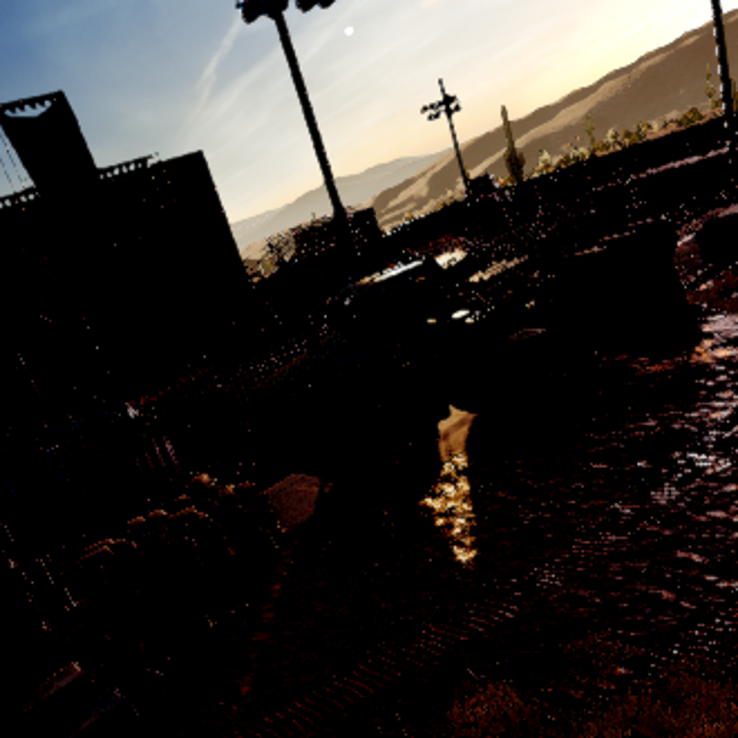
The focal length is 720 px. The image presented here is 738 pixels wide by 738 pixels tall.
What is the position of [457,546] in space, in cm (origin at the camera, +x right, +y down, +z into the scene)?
(149, 311, 1215)

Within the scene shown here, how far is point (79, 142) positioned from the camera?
3872cm

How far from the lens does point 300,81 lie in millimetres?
18630

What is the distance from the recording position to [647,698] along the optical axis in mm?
7345

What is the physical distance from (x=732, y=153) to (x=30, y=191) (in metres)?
32.3

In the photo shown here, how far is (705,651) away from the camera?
802cm

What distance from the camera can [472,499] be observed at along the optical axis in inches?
544

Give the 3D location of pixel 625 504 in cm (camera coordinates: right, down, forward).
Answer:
(410, 229, 1189)

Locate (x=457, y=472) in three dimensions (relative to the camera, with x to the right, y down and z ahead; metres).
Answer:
(1.83, 2.32, 15.35)

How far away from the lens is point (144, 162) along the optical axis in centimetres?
4307

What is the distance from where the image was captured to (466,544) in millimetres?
12141

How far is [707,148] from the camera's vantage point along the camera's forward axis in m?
61.5

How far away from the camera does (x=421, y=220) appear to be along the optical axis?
70.4 meters
